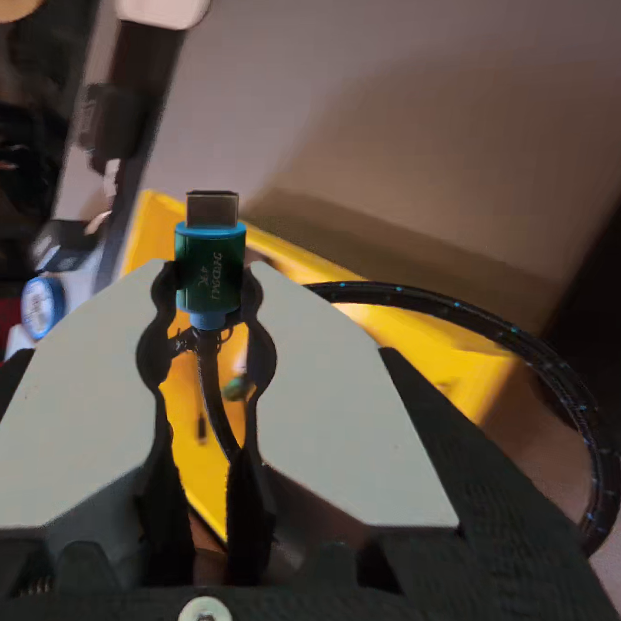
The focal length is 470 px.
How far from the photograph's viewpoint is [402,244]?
1.237 ft

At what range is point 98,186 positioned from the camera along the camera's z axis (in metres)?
0.595

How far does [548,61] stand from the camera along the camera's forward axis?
0.322 meters

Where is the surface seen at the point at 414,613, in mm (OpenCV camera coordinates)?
(10, 32, 55)

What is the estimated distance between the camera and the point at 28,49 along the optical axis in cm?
201.8

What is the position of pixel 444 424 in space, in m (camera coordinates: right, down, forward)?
(0.020, 0.018, 0.084)

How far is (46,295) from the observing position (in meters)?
0.641

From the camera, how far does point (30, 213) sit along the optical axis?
1.889 meters

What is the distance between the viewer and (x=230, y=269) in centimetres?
12.8

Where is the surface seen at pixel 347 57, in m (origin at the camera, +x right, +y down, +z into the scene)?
(0.024, -0.204, 0.391)

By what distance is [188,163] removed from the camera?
19.53 inches

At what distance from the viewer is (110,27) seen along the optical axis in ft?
1.845
